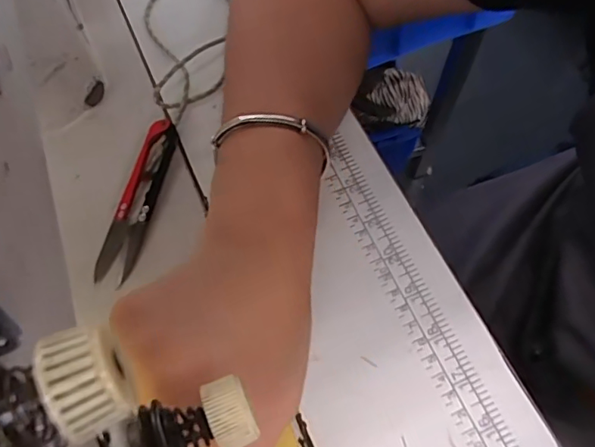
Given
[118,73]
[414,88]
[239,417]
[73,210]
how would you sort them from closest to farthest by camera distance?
1. [239,417]
2. [73,210]
3. [118,73]
4. [414,88]

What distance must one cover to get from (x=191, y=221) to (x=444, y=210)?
0.282 m

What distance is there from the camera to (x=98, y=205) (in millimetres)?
329

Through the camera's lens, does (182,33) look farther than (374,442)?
Yes

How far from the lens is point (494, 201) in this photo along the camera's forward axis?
486mm

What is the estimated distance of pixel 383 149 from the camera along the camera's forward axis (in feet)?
2.757

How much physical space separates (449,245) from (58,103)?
1.051ft

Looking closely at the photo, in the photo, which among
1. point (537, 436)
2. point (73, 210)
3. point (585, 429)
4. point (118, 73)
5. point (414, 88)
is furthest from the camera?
point (414, 88)

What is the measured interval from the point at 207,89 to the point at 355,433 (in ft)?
0.768

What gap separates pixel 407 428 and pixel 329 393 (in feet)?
0.139

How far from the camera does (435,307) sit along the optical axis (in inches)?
11.51

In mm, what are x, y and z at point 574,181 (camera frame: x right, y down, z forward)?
(243, -37, 462)

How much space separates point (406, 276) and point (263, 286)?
112 millimetres

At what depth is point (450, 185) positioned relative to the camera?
1.156 meters

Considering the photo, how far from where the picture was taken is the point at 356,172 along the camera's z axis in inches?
12.94

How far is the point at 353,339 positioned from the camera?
0.287 metres

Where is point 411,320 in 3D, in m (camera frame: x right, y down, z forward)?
(0.063, 0.053, 0.289)

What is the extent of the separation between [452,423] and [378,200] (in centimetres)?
13.0

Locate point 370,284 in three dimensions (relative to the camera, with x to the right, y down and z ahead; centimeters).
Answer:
(4.1, 3.5, 29.9)

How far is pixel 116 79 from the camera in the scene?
1.186ft

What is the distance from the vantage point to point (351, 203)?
320 mm

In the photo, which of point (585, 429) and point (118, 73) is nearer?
point (118, 73)

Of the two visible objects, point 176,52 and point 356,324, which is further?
point 176,52
